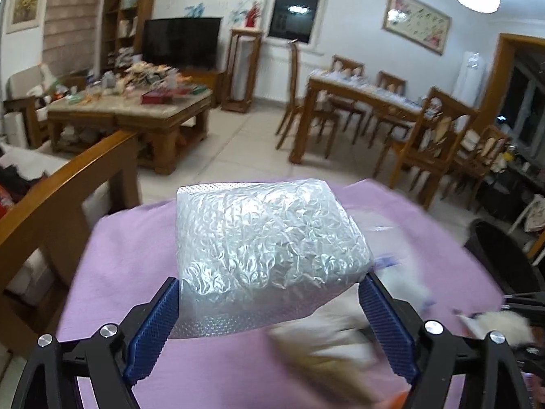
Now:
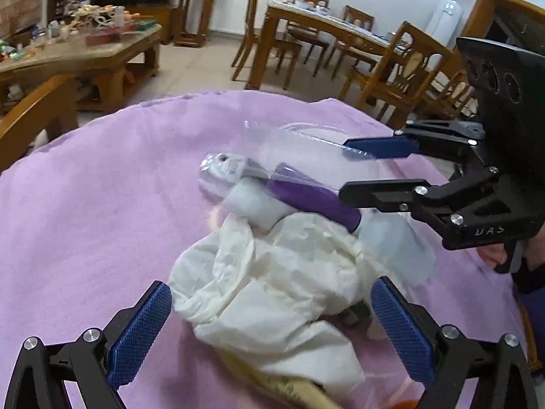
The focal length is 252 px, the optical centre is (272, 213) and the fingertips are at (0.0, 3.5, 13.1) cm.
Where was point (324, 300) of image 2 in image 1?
[354, 317]
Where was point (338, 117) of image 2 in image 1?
[371, 198]
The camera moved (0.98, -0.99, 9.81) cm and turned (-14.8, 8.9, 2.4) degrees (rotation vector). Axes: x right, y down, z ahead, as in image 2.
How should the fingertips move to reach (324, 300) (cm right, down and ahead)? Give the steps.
Same point in image 1: (354, 317)
Lens distortion: too large to triangulate
Depth by eye ≈ 11.2 cm
Right of the camera ≈ 2.5 cm
Down from the camera ≈ 4.1 cm
From the fingertips = (right, down, depth) − fingertips = (2.5, 4.1, 11.2) − (0.0, 3.5, 13.1) = (2.5, 0.6, -1.9) cm
Is that point where the fingertips would close? maybe
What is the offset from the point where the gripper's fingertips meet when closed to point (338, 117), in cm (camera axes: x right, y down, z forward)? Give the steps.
Same point in image 1: (371, 198)
Lens distortion: too large to triangulate
Depth by eye ≈ 29.3 cm
Right of the camera ≈ 8.3 cm
Down from the camera ≈ -12.0 cm
From the fingertips = (right, down, depth) − fingertips = (8.3, -12.0, 29.3) − (0.0, 3.5, 13.1) = (8.3, -15.5, 16.2) cm
Is that point where the fingertips would close? no
